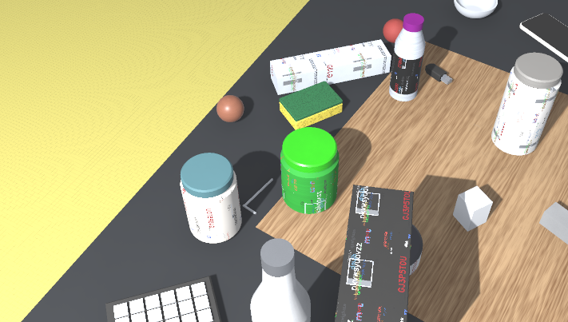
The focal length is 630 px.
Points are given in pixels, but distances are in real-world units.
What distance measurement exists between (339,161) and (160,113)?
117.8cm

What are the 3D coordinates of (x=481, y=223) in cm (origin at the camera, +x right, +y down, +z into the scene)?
(26.8, 8.5, 85.1)

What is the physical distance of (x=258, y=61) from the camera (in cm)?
110.1

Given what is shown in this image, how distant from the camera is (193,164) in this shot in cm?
79.5

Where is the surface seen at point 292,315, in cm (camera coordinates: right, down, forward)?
(0.8, 14.7, 60.5)

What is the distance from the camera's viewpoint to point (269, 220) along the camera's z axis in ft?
2.855

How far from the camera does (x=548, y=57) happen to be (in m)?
0.857

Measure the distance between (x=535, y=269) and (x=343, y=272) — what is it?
353 millimetres

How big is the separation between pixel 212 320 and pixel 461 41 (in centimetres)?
67.8

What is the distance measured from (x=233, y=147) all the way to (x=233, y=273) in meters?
0.222

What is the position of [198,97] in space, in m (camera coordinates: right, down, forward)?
(-0.277, -0.207, 2.052)

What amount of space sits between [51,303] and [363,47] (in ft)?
2.033

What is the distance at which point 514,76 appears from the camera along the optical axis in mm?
858

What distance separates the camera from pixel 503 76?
1.057m

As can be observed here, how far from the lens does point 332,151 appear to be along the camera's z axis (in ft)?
2.673

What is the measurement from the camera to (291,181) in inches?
32.73

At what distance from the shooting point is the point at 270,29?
2286 mm
